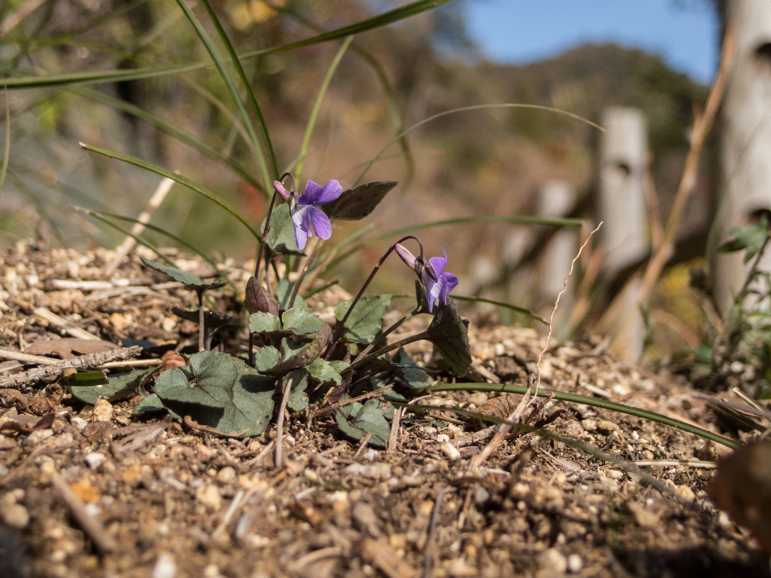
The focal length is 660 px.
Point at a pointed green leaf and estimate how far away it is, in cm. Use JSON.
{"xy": [219, 394], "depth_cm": 14.9}
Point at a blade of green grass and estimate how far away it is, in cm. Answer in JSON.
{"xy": [588, 401], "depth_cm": 15.3}
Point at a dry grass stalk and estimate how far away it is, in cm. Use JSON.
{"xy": [529, 397], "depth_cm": 15.9}
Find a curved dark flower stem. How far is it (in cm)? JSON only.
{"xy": [361, 292], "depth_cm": 15.2}
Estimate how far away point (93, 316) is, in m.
0.207
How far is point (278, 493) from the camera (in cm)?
13.6
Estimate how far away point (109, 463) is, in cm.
13.8
